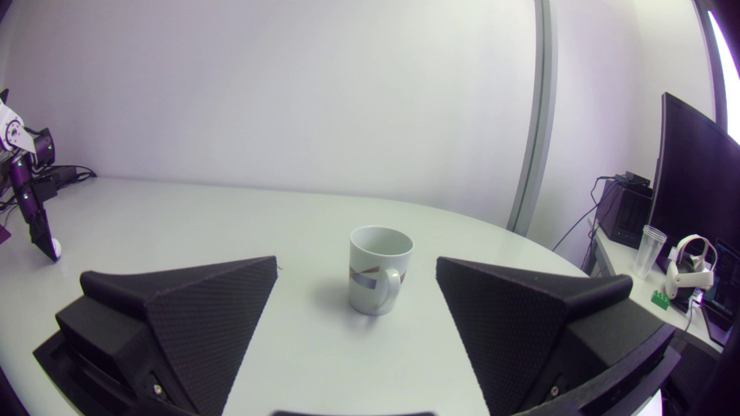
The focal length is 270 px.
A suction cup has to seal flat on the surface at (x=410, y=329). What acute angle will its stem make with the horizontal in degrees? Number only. 90
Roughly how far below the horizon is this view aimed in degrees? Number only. 20
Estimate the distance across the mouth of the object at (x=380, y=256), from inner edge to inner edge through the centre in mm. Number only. 75
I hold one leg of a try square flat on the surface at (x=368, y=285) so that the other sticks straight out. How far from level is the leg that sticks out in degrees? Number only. 4
